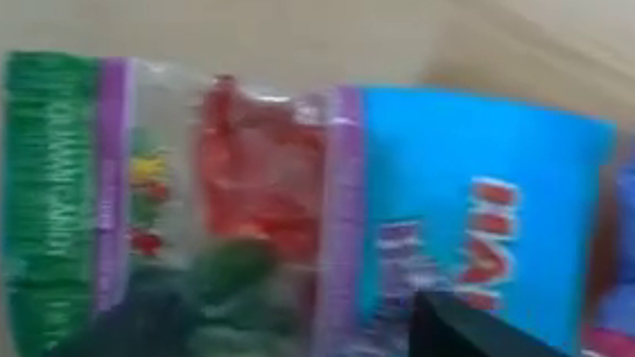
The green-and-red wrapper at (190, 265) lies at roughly 11 centimetres from the camera.
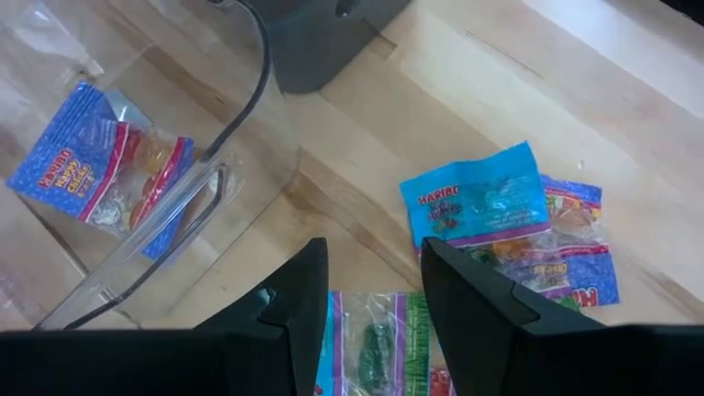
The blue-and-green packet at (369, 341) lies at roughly 19 centimetres from the camera.
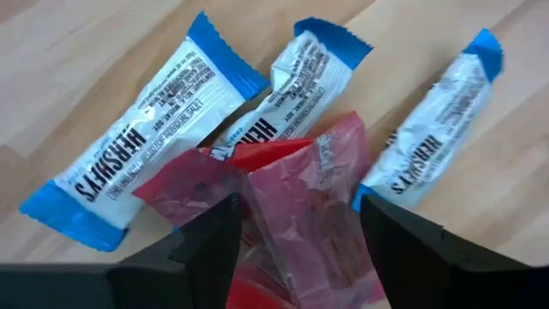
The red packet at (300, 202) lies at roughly 10 centimetres from the camera.
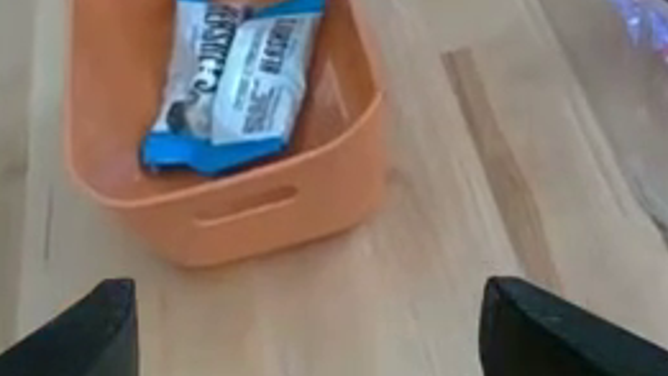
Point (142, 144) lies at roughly 32 centimetres from the camera.
